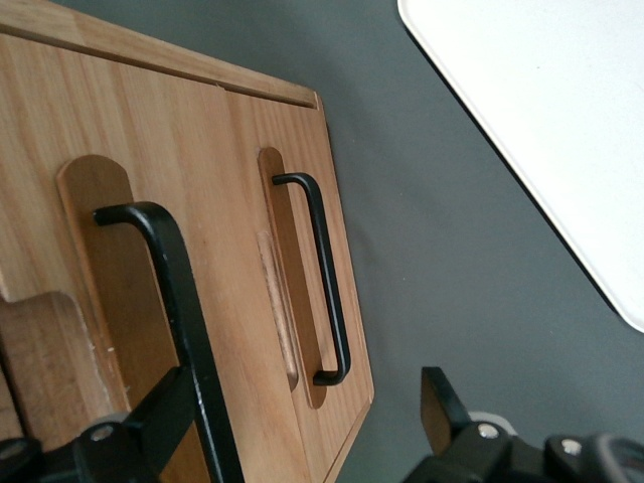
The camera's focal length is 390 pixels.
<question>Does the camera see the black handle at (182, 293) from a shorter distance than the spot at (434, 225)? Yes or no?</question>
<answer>yes</answer>
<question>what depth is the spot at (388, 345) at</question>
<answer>43.2 cm, roughly.</answer>
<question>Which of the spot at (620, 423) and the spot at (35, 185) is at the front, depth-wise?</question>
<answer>The spot at (35, 185), by the look of it.</answer>
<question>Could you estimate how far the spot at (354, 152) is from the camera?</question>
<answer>The camera is 39.6 cm from the spot at (354, 152).</answer>
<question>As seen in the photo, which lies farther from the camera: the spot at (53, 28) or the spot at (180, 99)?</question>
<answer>I'd go with the spot at (180, 99).</answer>
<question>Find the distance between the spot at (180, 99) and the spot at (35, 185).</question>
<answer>Best guess: 9.8 cm.</answer>
